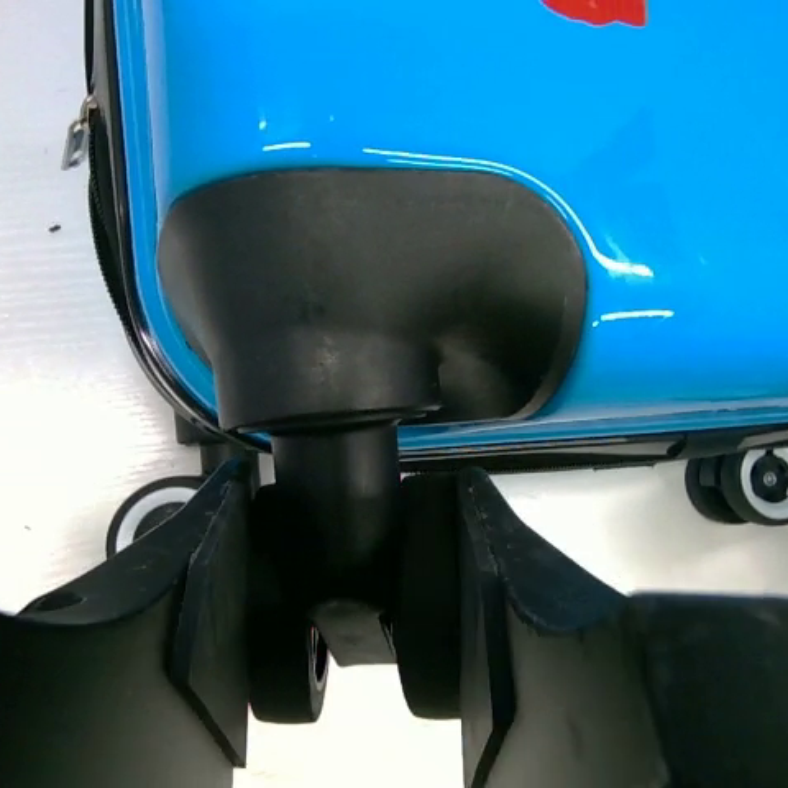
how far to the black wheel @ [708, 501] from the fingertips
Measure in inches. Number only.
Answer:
12.1
